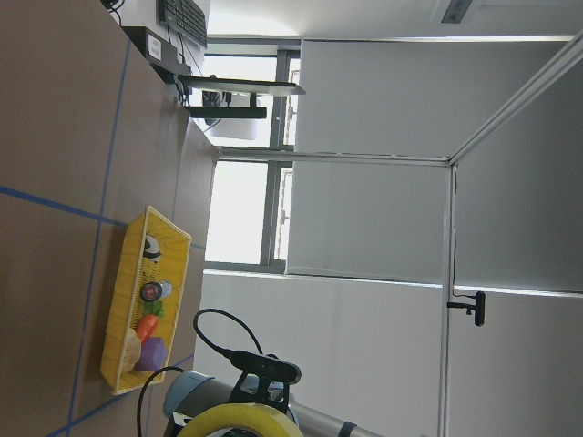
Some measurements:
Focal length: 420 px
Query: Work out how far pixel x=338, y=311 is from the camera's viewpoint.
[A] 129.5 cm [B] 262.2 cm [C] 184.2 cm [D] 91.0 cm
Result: B
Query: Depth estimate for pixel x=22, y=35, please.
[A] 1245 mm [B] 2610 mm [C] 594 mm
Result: C
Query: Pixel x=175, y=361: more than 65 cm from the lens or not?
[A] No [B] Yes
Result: B
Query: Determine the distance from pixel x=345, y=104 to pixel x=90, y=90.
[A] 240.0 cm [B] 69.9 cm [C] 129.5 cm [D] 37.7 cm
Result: A
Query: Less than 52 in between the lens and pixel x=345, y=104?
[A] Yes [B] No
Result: B
